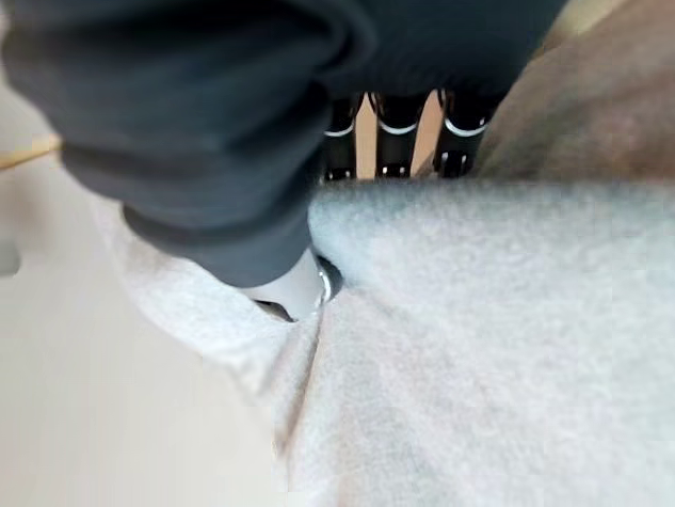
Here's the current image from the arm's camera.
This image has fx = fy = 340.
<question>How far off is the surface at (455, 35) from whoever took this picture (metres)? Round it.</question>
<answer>~0.06 metres.</answer>
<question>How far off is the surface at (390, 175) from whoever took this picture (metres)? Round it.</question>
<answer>~0.15 metres.</answer>
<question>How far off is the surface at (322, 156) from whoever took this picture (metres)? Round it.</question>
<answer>~0.08 metres.</answer>
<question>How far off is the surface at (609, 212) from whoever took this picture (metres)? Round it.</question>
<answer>~0.08 metres.</answer>
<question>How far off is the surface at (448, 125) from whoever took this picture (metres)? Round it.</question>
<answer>~0.12 metres.</answer>
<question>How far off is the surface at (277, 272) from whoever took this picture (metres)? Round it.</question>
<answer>~0.09 metres.</answer>
